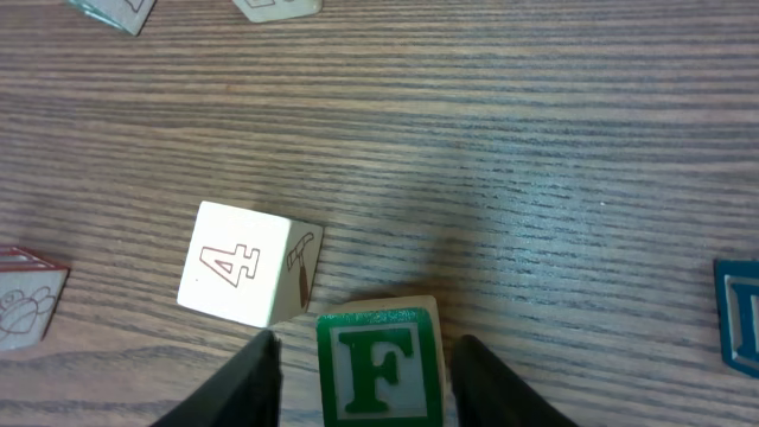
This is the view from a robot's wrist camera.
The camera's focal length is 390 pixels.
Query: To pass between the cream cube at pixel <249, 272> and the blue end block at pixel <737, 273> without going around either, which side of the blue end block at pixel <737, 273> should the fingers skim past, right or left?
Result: left
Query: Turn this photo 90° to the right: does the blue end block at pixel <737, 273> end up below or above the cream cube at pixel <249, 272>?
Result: below
